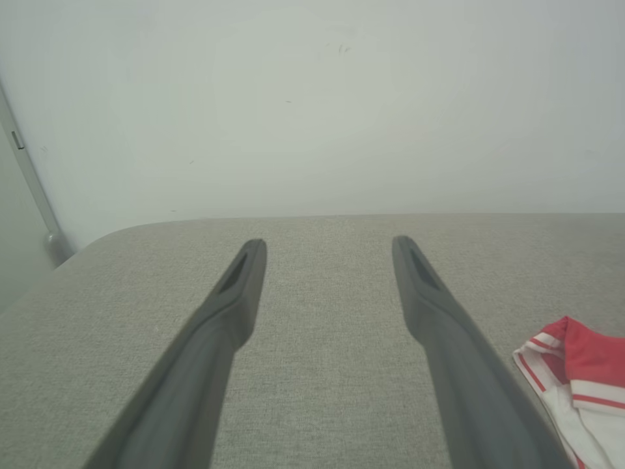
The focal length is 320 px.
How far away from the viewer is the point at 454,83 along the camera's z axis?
57.8 centimetres

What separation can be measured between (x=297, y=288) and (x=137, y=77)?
541mm

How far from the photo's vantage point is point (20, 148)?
68.2 centimetres

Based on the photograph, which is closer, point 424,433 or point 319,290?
point 424,433

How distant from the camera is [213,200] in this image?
2.418ft

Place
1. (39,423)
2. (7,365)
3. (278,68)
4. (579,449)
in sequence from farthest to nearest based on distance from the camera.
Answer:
1. (278,68)
2. (7,365)
3. (39,423)
4. (579,449)

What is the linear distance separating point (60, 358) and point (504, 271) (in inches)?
17.60

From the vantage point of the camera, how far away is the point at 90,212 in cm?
77.4

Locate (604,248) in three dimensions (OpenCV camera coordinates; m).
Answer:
(0.388, 0.020, 0.381)

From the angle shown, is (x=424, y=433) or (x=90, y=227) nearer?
(x=424, y=433)

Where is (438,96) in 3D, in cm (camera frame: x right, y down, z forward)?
(24.6, -27.0, 59.1)

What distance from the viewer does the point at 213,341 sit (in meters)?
0.072

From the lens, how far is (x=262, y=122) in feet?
2.100

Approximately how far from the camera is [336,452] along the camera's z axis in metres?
0.209

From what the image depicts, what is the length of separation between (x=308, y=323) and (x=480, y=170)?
56.0 cm

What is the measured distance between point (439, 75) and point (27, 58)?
77.3cm

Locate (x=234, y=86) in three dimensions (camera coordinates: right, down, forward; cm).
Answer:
(-14.7, -28.1, 61.0)

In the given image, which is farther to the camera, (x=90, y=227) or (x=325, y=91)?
(x=90, y=227)

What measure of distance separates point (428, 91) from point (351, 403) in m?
0.570

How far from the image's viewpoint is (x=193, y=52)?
58.6cm

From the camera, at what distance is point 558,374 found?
22.6cm

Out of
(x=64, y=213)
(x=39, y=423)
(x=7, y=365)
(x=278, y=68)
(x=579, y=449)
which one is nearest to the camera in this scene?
(x=579, y=449)

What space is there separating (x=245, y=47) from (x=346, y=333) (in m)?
0.536
